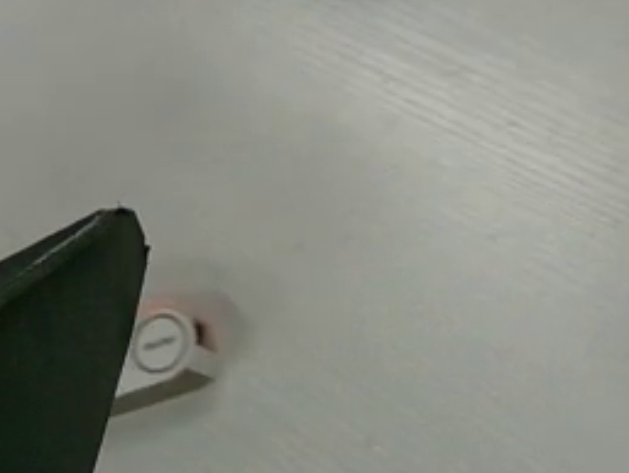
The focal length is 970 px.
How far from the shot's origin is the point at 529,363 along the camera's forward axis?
0.342 meters

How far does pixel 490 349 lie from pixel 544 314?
0.075 feet

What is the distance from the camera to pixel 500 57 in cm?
37.5

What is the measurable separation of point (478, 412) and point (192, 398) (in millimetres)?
106

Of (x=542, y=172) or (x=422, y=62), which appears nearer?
(x=542, y=172)

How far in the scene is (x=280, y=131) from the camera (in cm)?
39.3

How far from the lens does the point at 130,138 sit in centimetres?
41.2

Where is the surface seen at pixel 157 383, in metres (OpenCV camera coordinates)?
(-0.054, 0.050, 0.354)

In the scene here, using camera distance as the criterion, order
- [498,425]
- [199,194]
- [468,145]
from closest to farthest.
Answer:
1. [498,425]
2. [468,145]
3. [199,194]

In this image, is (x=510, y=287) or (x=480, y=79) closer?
(x=510, y=287)

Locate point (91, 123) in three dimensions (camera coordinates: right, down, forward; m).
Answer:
(-0.094, -0.049, 0.419)

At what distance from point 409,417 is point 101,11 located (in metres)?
0.225

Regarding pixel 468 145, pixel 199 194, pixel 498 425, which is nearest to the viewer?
pixel 498 425

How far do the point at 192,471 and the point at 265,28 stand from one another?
0.178 meters

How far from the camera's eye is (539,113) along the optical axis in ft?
1.197

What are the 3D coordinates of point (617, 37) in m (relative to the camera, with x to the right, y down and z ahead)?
(0.119, -0.077, 0.364)

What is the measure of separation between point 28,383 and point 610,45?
301mm

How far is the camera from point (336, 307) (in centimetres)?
36.8

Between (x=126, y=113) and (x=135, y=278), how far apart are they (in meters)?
0.269

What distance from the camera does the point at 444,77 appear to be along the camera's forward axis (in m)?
0.380

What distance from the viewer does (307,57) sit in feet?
1.310

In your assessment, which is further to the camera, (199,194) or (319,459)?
(199,194)

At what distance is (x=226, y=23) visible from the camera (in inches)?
16.32
